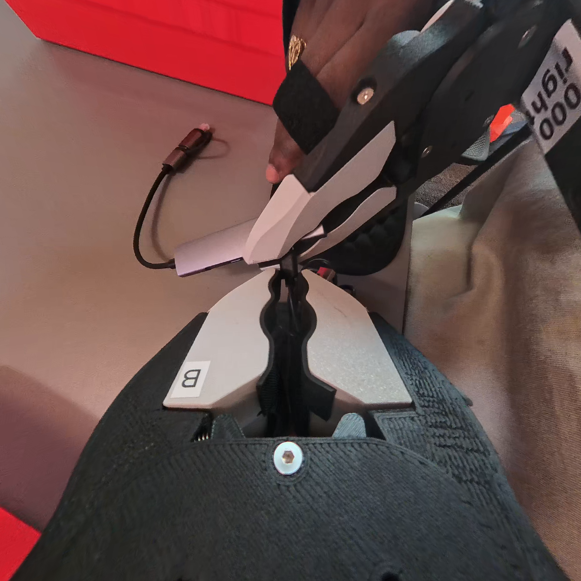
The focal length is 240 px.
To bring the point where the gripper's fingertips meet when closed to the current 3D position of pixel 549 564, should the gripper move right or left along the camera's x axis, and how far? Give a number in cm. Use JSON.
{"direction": "right", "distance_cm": 4.3}

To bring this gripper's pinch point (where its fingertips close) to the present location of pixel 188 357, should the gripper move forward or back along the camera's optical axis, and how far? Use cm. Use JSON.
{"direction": "back", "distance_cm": 6.7}

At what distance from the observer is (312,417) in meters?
0.175

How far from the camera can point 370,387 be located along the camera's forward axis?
0.067m

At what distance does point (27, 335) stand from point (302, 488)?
250mm

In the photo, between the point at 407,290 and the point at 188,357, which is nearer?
the point at 188,357

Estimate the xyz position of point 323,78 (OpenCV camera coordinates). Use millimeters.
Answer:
(14, -89, 103)

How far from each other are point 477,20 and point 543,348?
0.168 meters

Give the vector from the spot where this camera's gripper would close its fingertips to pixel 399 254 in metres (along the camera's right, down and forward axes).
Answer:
(0.104, -0.024, 0.088)

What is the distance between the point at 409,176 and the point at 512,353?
0.473ft

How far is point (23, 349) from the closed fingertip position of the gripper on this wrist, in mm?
214

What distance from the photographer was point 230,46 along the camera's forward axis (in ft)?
0.693

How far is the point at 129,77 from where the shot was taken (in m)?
0.255

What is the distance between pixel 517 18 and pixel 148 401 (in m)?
0.160

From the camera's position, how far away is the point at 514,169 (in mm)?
201

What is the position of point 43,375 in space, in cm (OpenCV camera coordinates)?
(-18.5, 6.3, 18.3)

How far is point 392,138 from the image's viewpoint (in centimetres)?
10.1

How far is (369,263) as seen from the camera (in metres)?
0.215

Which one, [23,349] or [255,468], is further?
[23,349]

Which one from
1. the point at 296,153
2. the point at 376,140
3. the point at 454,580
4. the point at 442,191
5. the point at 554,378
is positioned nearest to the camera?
the point at 454,580

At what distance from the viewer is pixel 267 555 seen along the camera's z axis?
38 millimetres

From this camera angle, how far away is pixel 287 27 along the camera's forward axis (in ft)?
0.424

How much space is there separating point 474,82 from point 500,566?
13.7cm

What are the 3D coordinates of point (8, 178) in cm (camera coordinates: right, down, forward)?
(-25.2, -10.0, 21.7)

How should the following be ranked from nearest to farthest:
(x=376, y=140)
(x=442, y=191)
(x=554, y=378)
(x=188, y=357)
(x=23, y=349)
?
1. (x=188, y=357)
2. (x=376, y=140)
3. (x=554, y=378)
4. (x=23, y=349)
5. (x=442, y=191)

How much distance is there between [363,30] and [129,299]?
0.222 m

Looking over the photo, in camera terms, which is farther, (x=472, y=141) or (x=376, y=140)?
(x=472, y=141)
